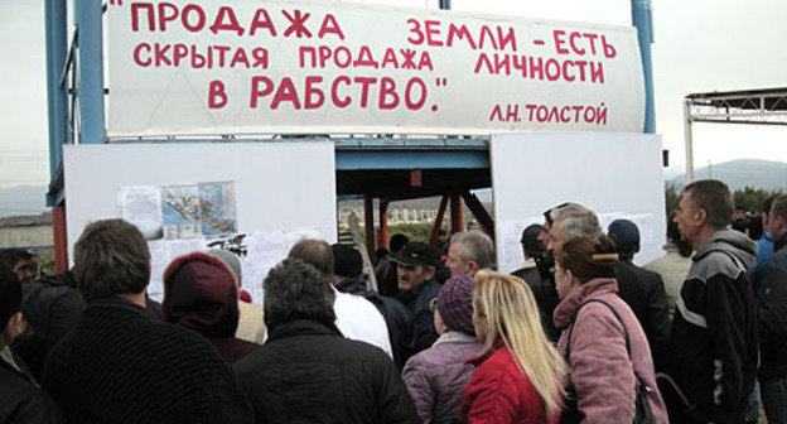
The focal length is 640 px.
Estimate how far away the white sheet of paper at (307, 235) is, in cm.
607.4
